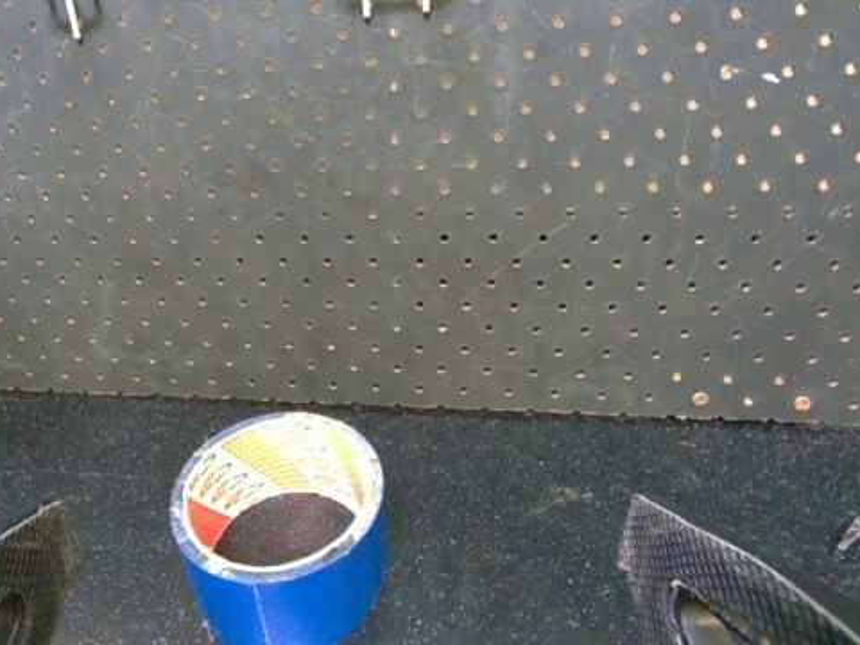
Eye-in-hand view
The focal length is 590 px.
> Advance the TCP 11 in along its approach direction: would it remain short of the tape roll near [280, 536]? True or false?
false
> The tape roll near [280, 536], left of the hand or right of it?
left
